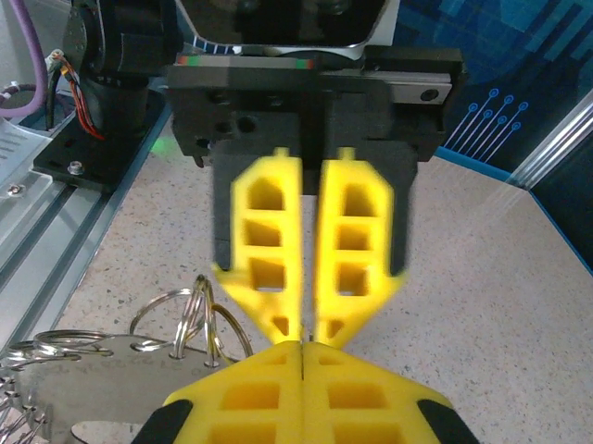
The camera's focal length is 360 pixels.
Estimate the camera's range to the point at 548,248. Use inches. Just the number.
24.0
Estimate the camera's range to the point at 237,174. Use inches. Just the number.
4.1
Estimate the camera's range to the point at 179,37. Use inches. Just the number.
12.9
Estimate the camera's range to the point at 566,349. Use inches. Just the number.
17.0
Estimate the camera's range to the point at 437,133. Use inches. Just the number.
5.3
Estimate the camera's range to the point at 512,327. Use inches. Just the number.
16.6
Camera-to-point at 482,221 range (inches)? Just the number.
23.0
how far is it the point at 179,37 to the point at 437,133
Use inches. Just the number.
11.2
